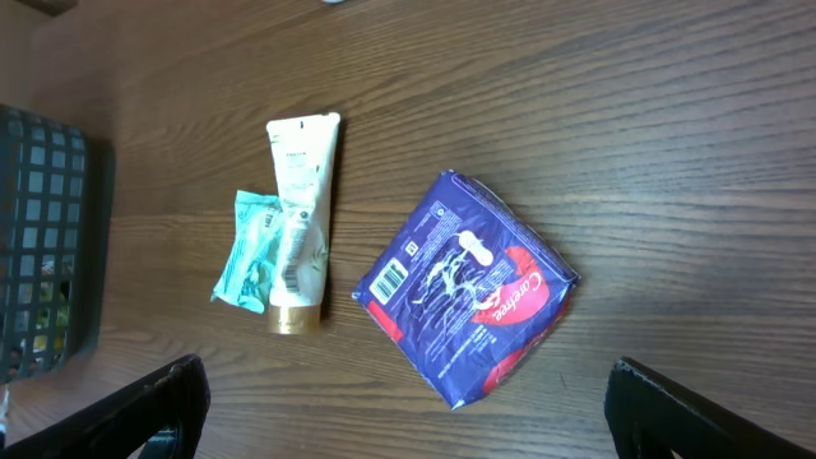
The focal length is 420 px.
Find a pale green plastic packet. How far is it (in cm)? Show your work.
Pixel: (242, 288)
Endpoints: (238, 305), (265, 196)
Apparent size = sqrt((265 - 238)**2 + (305 - 196)**2) = 112 px
Real size ~ 11.6 cm
Depth = focal length * real size / apparent size = 420 * 11.6 / 112 = 43.5 cm
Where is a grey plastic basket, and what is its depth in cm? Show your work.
Pixel: (55, 165)
Endpoints: (56, 123), (56, 366)
Apparent size = 366 - 123 = 243 px
Real size ~ 33.1 cm
Depth = focal length * real size / apparent size = 420 * 33.1 / 243 = 57.2 cm
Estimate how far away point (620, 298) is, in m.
0.289
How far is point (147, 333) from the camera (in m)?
0.562
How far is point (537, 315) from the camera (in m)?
0.261
